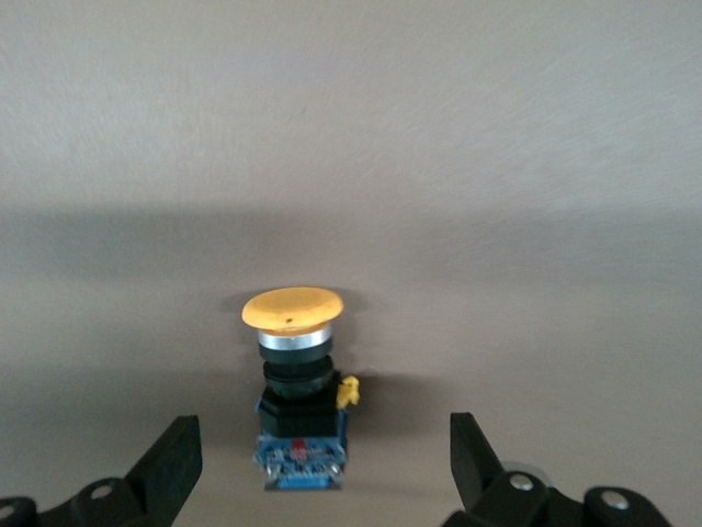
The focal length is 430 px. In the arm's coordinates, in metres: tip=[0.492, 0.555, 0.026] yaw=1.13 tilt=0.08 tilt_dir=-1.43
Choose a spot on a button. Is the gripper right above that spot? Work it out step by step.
Button: at (294, 384)
Where the gripper would land: (325, 419)
Error right in the image ≈ -0.012 m
Error up in the image ≈ 0.014 m
Image right, in the arm's axes = (cos(yaw), sin(yaw)) = (cos(1.13), sin(1.13)) = (0.427, 0.904)
Image up, in the arm's axes = (-sin(yaw), cos(yaw)) = (-0.904, 0.427)
Move = error right · image right + error up · image up = -0.012 · (0.427, 0.904) + 0.014 · (-0.904, 0.427) = (-0.018, -0.005) m
Goal = tip + move = (0.492, 0.555) + (-0.018, -0.005) = (0.474, 0.550) m
Length of the move = √((-0.018)² + (-0.005)²) = 0.019 m
Lined up (within 0.02 m)? 0.019 < 0.02, so yes
